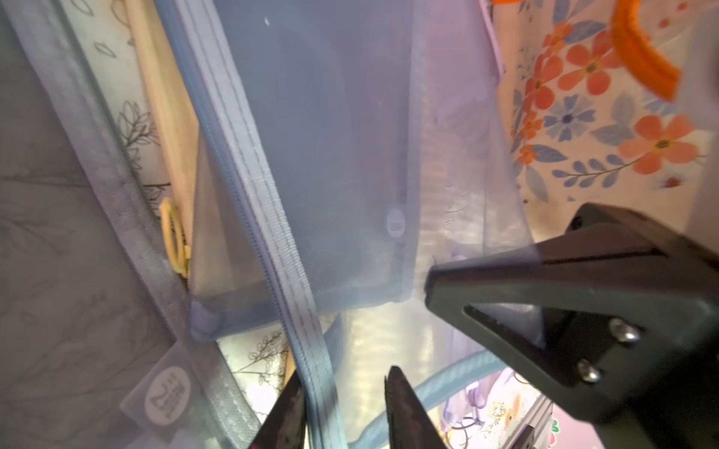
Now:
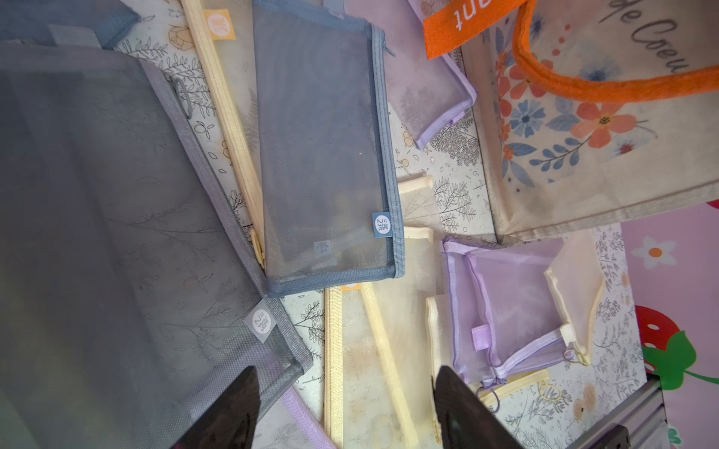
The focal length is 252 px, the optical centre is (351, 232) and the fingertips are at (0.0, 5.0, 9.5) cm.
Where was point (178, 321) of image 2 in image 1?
out of view
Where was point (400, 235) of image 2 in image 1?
[414, 238]
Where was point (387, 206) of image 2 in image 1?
[404, 199]
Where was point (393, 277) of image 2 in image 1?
[396, 301]
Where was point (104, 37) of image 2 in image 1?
out of view
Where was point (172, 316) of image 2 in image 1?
out of view
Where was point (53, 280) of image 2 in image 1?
out of view
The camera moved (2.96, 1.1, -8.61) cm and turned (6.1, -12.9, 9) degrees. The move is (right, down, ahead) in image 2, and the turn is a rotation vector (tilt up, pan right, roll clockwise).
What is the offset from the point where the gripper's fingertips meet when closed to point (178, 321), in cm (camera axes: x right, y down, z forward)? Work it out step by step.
Same point in image 1: out of view, so can't triangulate
Depth ≈ 16.5 cm
Right of the camera ≈ -11.3 cm
Down from the camera ≈ 5.4 cm
Offset = (right, down, depth) - fingertips = (-11.3, 5.4, 16.5) - (0.0, 5.0, 9.5) = (-11.3, 0.4, 7.0) cm
Is that point where the fingertips would close? no
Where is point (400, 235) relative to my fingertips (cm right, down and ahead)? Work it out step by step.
Same point in image 1: (414, 238)
Lens distortion: small
With the camera's turn undone = (414, 238) rotated by (-6.1, 12.9, -9) degrees = (482, 251)
Parallax in x = 482 - 400 = 82 px
Pixels from centre = 482 - 351 = 131 px
Depth = (focal length * move right - pixels from centre * move ahead) / parallax = (252 * 2.96 - 131 * (-8.61)) / 82 = (745.92 - (-1127.91)) / 82 = 1873.83 / 82 = 22.9 cm
Right of the camera = (x - centre x) * depth / focal length = (400 - 351) * 22.9 / 252 = 4.5 cm
Down from the camera = (y - centre y) * depth / focal length = (235 - 232) * 22.9 / 252 = 0.3 cm
Offset = (right, down, depth) - fingertips = (4.5, 0.3, 22.9) - (0.0, 5.0, 9.5) = (4.5, -4.7, 13.4) cm
Is that point where the fingertips would close? no
